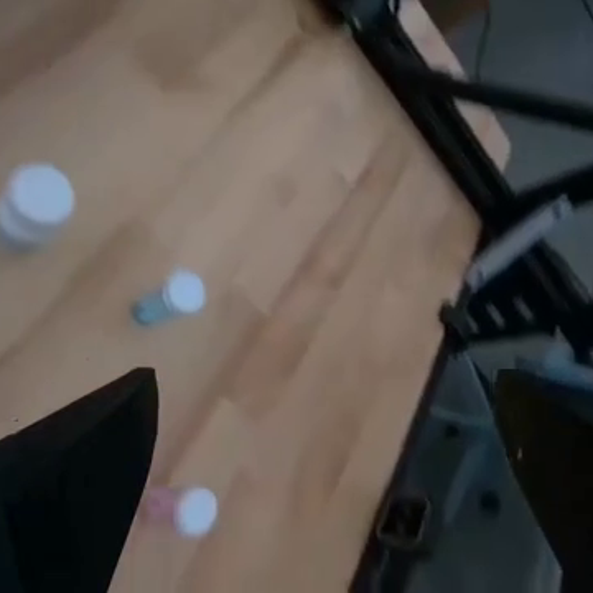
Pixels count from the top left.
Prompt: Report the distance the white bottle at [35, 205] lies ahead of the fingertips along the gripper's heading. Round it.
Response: The white bottle at [35, 205]: 19 centimetres.

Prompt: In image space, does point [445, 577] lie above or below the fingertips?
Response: Point [445, 577] appears below the fingertips in the frame.

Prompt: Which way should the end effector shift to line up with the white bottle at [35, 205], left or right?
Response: Going by the photo, left.

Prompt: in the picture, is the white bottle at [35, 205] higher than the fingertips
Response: Yes.

